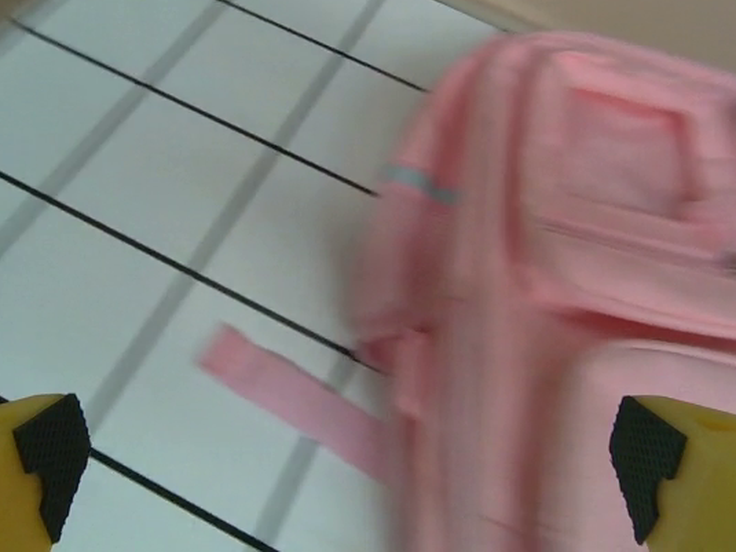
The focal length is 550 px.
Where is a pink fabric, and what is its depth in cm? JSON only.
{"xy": [611, 207], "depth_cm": 25.6}
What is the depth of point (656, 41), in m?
0.423
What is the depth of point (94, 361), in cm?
27.6
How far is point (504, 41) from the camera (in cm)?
31.2
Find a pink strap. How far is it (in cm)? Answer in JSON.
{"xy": [253, 372], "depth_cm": 28.4}
